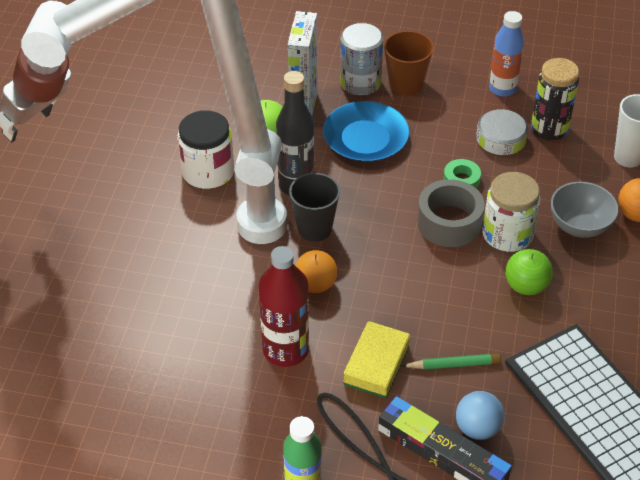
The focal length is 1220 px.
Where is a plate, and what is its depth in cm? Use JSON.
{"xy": [366, 130], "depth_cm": 210.7}
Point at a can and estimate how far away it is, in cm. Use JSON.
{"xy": [502, 132], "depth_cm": 205.8}
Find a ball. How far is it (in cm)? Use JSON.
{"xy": [480, 415], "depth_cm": 165.3}
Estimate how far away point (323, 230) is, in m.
1.922
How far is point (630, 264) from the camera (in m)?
1.910
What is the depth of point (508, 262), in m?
1.854
